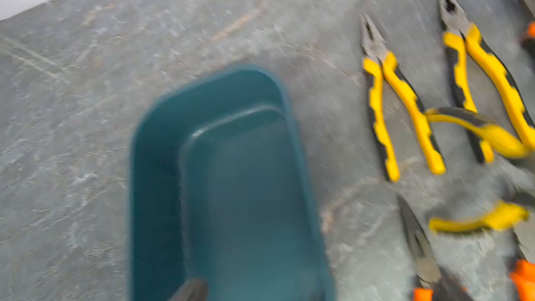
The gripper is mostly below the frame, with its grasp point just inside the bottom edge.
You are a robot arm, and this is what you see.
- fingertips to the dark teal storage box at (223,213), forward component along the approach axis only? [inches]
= 7.5
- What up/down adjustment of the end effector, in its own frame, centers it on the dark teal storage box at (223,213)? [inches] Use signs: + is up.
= -5.7
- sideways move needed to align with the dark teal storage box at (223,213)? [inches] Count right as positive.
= -3.6
